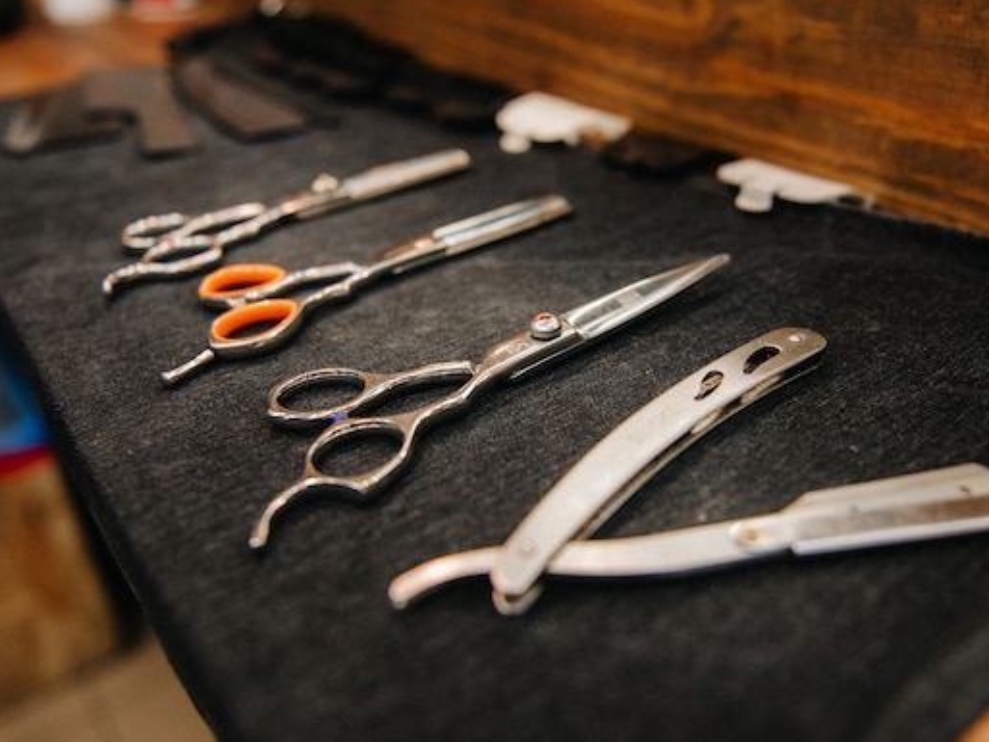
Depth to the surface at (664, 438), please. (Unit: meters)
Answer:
0.354 m
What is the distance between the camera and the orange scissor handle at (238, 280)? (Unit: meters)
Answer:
0.466 m
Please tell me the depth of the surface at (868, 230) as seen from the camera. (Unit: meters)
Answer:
0.472 m
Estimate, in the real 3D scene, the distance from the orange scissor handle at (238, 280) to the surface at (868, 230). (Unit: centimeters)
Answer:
21.5 cm
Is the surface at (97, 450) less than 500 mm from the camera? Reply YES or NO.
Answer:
YES
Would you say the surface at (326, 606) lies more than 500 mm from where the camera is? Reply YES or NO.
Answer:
NO
